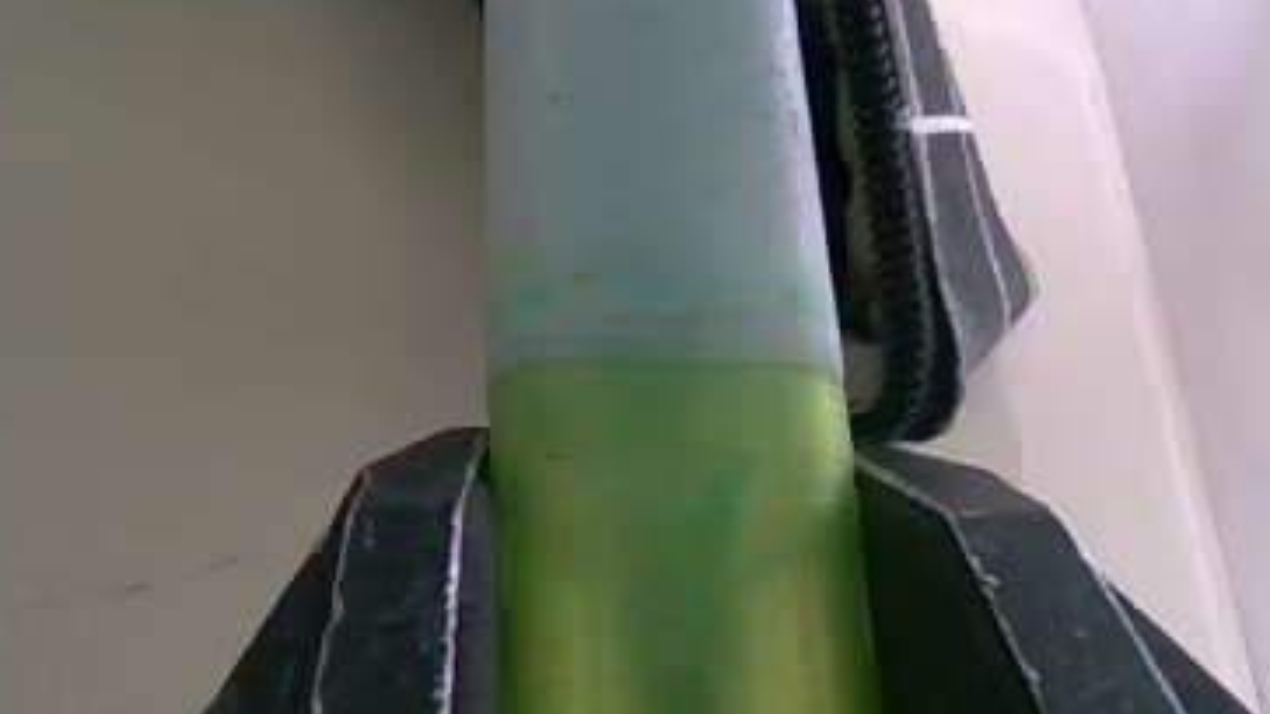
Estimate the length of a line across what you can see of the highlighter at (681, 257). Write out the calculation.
True size: about 2.4 cm
Endpoints: (492, 264), (828, 252)
Size in the image = sqrt((828 - 492)^2 + (264 - 252)^2) = 336 px
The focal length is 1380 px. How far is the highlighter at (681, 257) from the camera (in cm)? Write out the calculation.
Depth = focal length * true size / size in the image = 1380 * 2.4 / 336 = 9.9 cm
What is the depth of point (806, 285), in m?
0.10
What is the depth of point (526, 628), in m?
0.09
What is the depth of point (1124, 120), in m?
0.27
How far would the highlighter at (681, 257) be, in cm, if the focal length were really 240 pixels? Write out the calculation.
Depth = focal length * true size / size in the image = 240 * 2.4 / 336 = 1.7 cm
